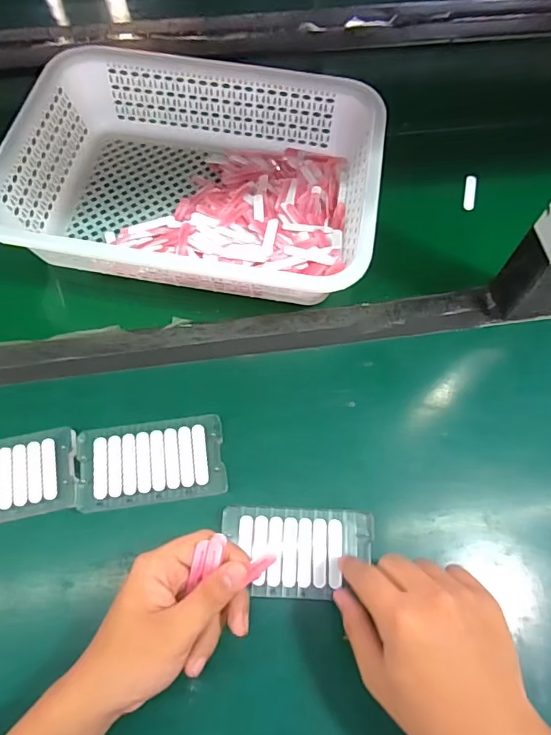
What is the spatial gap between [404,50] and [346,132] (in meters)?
0.25

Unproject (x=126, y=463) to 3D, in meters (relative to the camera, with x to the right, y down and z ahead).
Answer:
(-0.126, 0.081, 0.415)

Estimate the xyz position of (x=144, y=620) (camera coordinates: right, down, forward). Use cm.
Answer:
(-8.4, 16.2, 31.2)

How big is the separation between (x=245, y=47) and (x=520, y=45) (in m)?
0.37

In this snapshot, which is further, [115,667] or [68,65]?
[68,65]

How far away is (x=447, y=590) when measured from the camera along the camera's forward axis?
30.2cm

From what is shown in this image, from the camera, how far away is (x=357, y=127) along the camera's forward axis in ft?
1.78

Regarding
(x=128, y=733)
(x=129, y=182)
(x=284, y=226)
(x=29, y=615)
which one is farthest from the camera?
(x=129, y=182)

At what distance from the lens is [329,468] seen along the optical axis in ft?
1.46

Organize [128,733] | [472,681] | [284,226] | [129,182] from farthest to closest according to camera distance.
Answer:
[129,182], [284,226], [128,733], [472,681]

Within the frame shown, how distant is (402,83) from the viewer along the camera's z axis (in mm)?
715

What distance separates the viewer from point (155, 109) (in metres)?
0.57

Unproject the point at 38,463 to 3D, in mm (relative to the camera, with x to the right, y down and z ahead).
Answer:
(-199, 81, 413)

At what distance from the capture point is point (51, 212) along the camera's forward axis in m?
0.53

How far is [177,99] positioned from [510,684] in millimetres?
617

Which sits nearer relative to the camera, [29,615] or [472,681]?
[472,681]

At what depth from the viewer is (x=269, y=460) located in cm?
44.3

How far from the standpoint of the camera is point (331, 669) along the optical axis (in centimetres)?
36.1

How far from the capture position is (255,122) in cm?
56.8

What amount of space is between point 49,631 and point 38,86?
1.676 ft

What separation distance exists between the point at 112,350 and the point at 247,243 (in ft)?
0.56

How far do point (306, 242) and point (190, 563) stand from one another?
1.037ft
